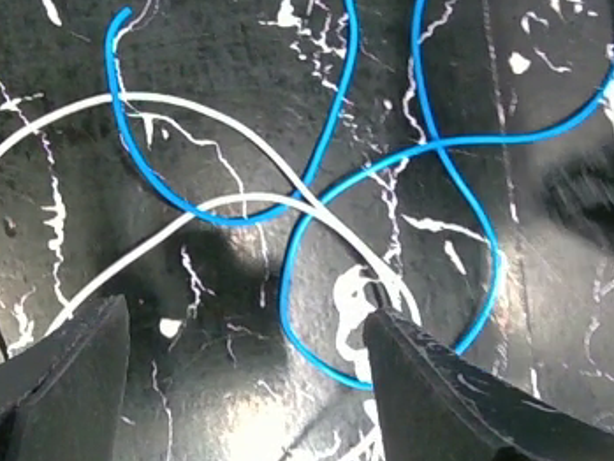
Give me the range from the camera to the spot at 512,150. I'd say 223 millimetres.
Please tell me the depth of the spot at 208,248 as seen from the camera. Maybe 198 millimetres.
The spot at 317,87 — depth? 205 millimetres or so.
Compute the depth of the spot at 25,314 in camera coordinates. About 186 millimetres from the camera.
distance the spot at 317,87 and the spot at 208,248 Straight line: 58 millimetres.
